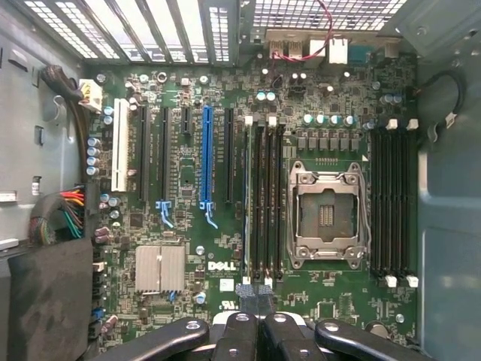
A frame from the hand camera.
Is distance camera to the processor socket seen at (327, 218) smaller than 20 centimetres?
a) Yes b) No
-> b
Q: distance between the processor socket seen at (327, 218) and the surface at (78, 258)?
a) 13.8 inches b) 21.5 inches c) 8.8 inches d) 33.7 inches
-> c
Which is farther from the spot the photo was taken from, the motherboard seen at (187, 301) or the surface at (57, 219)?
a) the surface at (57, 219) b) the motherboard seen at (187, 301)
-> b
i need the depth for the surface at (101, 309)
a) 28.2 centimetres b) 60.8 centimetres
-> a
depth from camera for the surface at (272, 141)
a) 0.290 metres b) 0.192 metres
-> a
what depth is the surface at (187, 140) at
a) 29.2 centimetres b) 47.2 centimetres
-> a
